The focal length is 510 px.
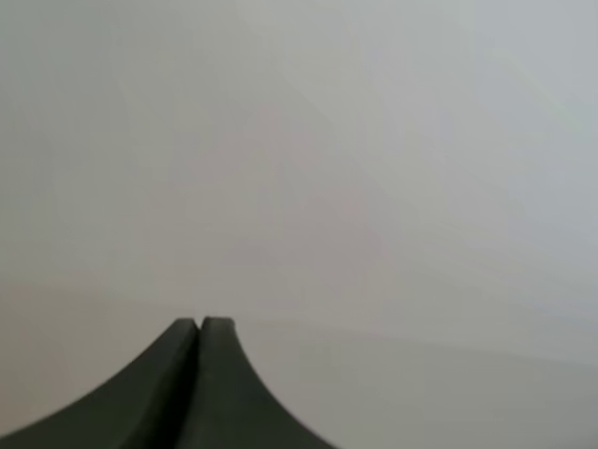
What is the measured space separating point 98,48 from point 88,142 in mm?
79

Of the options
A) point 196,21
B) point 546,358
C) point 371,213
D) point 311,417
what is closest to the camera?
point 196,21

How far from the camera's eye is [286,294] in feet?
1.50

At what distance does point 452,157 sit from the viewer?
0.40m

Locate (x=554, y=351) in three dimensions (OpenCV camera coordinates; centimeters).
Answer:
(22.3, 11.1, 46.4)

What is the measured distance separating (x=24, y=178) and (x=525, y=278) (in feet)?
1.44

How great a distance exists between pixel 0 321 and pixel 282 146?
1.142 ft

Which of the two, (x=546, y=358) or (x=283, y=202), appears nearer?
(x=283, y=202)

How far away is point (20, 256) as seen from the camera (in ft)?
1.52

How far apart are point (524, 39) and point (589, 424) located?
0.36 meters

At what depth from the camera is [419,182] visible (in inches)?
15.97

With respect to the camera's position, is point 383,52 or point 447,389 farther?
point 447,389

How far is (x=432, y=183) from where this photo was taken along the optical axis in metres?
0.41

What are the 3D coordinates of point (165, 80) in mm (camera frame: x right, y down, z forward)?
(-106, -114, 387)

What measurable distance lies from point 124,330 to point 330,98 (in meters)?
0.30

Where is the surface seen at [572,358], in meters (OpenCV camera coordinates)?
(0.239, 0.117, 0.467)

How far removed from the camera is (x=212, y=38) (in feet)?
1.22

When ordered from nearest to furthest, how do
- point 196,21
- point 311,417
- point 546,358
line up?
point 196,21 → point 546,358 → point 311,417

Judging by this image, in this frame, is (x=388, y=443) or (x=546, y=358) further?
(x=388, y=443)

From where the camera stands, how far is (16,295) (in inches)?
18.99

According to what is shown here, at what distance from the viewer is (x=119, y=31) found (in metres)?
0.37

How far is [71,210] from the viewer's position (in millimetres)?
440

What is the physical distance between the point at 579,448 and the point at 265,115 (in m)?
0.43
